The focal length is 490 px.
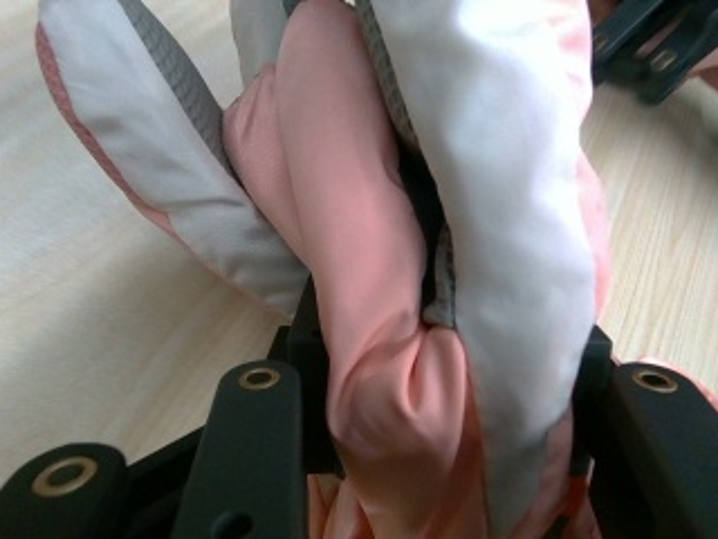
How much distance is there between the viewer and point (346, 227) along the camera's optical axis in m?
0.074

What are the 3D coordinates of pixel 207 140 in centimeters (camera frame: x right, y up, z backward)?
(-2.6, 2.2, -8.6)

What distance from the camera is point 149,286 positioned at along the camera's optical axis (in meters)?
0.134

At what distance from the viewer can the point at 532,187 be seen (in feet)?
0.206

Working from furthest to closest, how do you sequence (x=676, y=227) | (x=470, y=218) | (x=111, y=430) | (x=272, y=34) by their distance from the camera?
(x=676, y=227) > (x=111, y=430) > (x=272, y=34) > (x=470, y=218)

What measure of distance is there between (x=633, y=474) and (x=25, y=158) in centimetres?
15.1

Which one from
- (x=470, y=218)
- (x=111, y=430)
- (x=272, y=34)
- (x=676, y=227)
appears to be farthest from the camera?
(x=676, y=227)

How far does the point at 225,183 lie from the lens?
0.088 meters

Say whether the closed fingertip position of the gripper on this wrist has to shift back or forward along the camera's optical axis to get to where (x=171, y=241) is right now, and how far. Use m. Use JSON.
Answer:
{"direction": "forward", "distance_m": 0.027}

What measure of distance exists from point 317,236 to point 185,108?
0.105 feet

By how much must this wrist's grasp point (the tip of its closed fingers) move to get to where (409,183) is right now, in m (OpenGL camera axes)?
(-0.008, 0.021, 0.037)

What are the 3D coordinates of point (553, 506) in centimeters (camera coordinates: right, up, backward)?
(3.1, -3.7, -7.5)

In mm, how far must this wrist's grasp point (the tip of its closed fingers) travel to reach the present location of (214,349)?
62

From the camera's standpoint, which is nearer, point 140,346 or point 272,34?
point 272,34

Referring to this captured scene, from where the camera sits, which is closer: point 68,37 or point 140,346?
point 68,37

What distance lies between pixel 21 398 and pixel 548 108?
127 millimetres

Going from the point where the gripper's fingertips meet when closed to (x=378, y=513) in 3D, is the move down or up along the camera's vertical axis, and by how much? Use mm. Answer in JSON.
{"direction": "down", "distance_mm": 33}

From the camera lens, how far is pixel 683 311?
0.231 meters

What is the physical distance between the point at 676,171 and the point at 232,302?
0.830 ft

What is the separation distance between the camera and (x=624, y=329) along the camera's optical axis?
0.210 m

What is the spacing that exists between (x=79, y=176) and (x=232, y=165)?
0.069m

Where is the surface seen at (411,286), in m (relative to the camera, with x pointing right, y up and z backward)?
(0.008, -0.003, -0.074)

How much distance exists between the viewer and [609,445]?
2.76 inches

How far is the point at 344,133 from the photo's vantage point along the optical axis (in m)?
0.074

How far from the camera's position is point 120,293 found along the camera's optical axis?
0.430 feet

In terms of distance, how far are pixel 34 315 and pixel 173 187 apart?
0.064 m

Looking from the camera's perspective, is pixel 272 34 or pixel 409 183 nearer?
pixel 409 183
